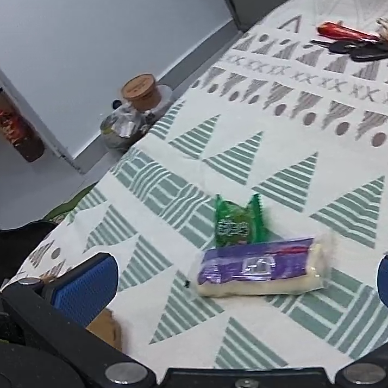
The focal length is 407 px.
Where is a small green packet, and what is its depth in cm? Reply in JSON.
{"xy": [235, 222], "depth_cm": 36.3}
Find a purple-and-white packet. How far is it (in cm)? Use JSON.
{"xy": [260, 271], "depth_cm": 31.3}
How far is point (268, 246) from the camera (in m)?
0.33
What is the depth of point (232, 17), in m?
1.72
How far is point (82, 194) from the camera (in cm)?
136.3
